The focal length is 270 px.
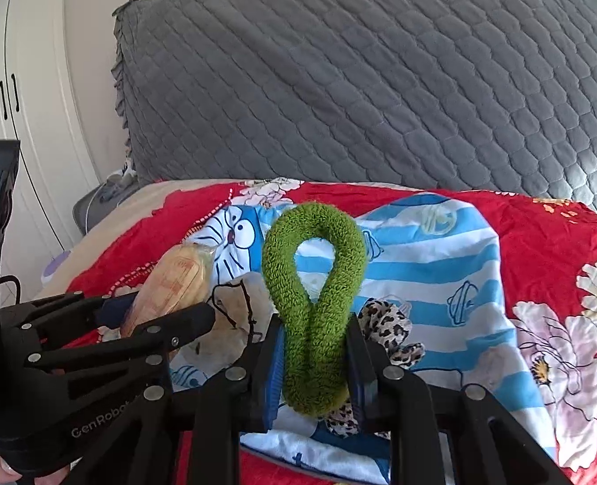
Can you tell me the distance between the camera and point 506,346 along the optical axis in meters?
0.11

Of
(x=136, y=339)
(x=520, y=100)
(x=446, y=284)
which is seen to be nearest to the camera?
(x=136, y=339)

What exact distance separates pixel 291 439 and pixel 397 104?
1.540ft

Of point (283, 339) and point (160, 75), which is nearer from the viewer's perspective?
point (283, 339)

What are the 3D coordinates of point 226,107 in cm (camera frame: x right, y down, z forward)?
(-15.5, -28.2, 50.5)

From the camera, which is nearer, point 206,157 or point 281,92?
point 281,92

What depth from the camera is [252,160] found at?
54.4 centimetres

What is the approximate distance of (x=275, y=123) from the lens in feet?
1.61

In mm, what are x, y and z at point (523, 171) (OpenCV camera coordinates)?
(396, -132, 349)

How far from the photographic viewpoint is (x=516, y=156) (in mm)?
345

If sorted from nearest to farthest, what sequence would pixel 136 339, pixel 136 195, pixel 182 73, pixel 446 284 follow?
pixel 136 339
pixel 446 284
pixel 182 73
pixel 136 195

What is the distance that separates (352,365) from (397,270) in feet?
0.60

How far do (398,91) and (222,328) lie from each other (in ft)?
1.43

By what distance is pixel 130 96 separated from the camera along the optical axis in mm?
576

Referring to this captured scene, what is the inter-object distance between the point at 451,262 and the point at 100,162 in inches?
63.18

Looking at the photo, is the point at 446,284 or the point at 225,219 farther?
the point at 225,219

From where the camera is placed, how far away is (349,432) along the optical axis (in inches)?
5.19

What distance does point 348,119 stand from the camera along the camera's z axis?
0.44 metres

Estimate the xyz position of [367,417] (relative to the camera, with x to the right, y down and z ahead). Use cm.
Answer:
(1.8, 4.8, 6.1)

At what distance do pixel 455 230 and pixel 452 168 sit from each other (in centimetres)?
26.1

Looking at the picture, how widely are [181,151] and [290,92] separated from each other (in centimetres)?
30.9

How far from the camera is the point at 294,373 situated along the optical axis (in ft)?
0.33

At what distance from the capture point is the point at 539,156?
1.056ft
